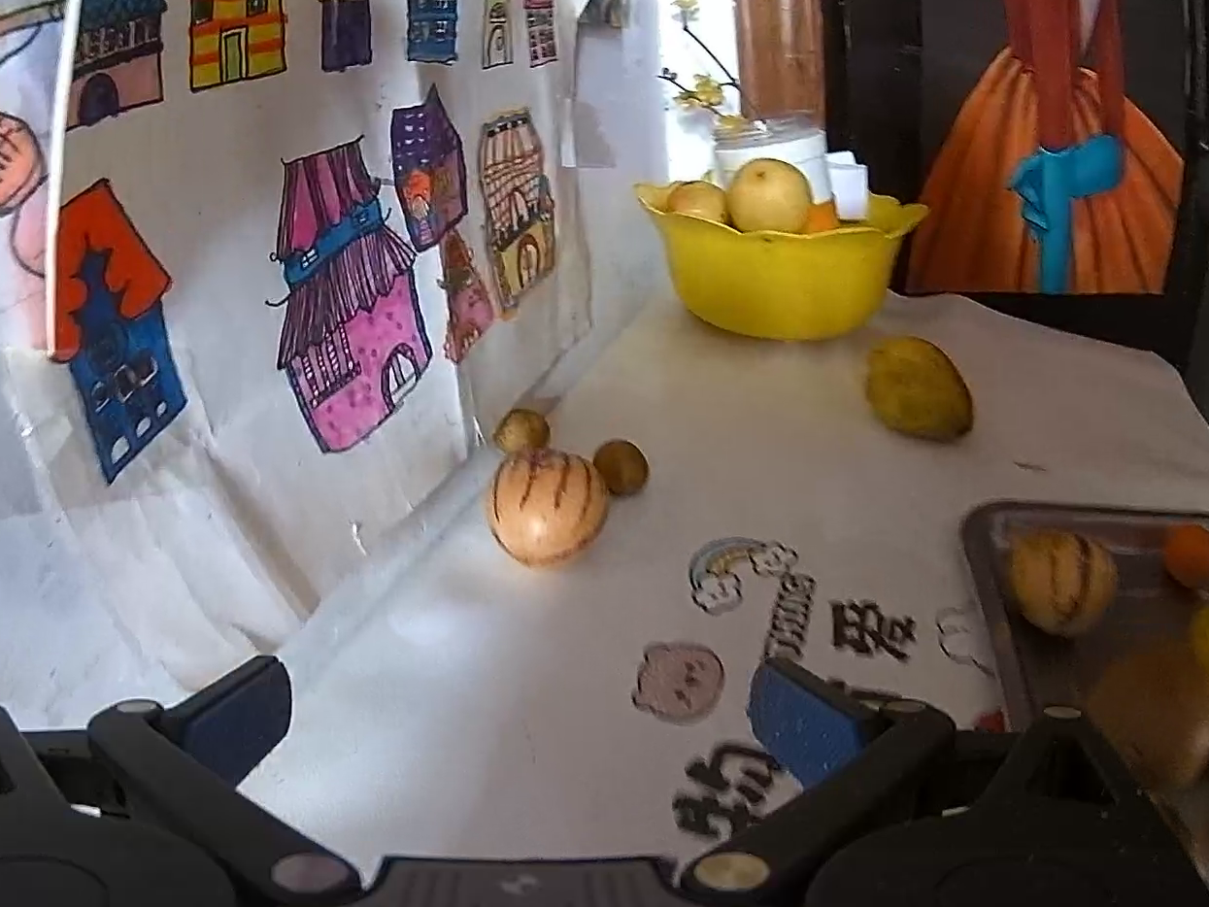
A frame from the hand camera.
Q1. Which is it in the photo: is the metal tray located at (1028, 672) to the left or to the right of the striped fruit located at (549, 501)?
1) left
2) right
A1. 2)

Q2. The small round fruit located at (619, 457) stays put while the metal tray located at (1028, 672) is moved to it. Is that move closer to the camera or farther from the camera?
1) farther
2) closer
A2. 1)

Q3. Hey, can you tell me if the striped fruit located at (549, 501) is narrower than 3 inches?
1) Yes
2) No
A3. 1)

Q4. In the picture, would the yellow bowl located at (791, 286) be moved right or left to get to the metal tray located at (1028, 672)?
1) left
2) right
A4. 2)

Q5. In this wrist-camera shot, is the small round fruit located at (619, 457) to the right or the left of the metal tray located at (1028, 672)?
1) left
2) right
A5. 1)

